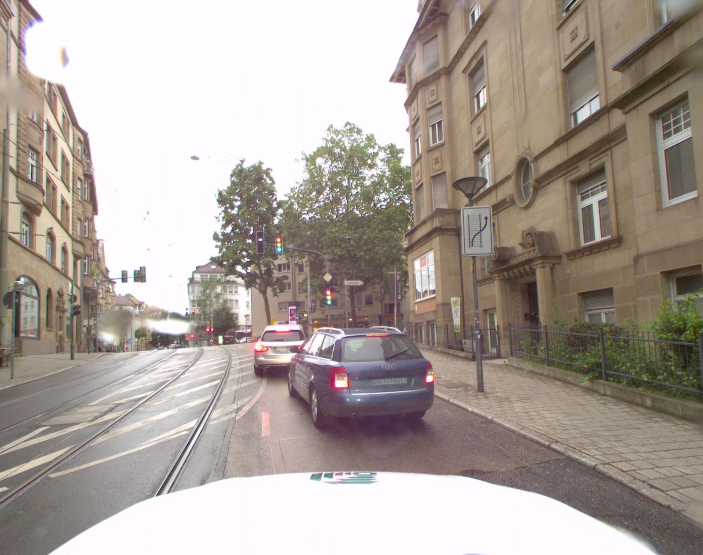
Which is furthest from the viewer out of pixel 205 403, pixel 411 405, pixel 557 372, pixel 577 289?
pixel 577 289

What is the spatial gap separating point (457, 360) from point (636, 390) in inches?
288

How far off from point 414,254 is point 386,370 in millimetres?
16324

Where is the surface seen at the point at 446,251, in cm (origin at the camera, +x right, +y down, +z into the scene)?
(419, -107, 1843)

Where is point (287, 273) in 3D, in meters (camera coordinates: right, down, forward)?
(-10.00, -0.46, 64.20)

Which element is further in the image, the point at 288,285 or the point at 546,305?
the point at 288,285

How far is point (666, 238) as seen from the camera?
8.23 metres

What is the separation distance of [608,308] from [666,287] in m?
2.81

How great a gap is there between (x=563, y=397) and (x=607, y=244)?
5.33 meters

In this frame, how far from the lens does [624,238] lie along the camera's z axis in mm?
10321

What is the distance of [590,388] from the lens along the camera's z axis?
7.85 m

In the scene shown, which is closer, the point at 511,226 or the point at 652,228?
the point at 652,228

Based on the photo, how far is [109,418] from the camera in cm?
660

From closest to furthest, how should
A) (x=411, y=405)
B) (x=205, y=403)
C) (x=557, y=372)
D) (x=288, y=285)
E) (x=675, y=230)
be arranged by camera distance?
1. (x=411, y=405)
2. (x=205, y=403)
3. (x=675, y=230)
4. (x=557, y=372)
5. (x=288, y=285)

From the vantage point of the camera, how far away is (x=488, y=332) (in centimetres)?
1642

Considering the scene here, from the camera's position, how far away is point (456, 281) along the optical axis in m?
18.3

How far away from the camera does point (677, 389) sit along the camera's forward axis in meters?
6.12

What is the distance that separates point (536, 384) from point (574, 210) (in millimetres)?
5956

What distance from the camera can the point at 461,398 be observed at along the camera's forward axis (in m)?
7.50

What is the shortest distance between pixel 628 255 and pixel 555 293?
246cm

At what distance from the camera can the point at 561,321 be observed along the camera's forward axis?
10.5 meters

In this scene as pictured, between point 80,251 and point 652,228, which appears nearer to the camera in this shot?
point 652,228

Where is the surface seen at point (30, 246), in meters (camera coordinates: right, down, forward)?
(-17.66, -1.66, 22.22)
